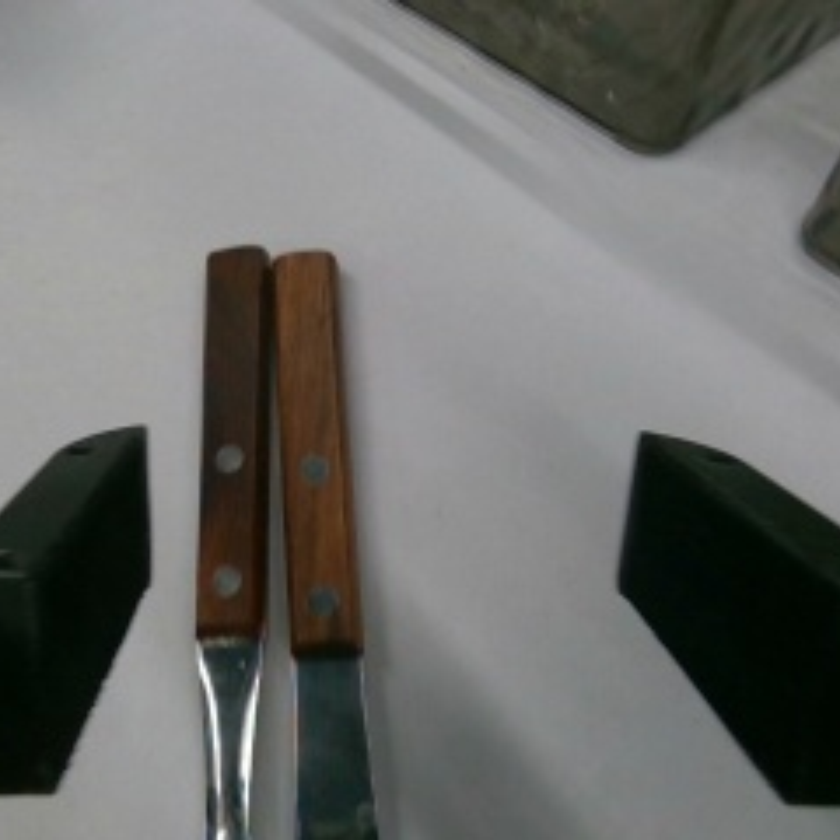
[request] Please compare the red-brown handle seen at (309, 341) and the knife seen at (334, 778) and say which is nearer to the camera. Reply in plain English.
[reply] That's the knife.
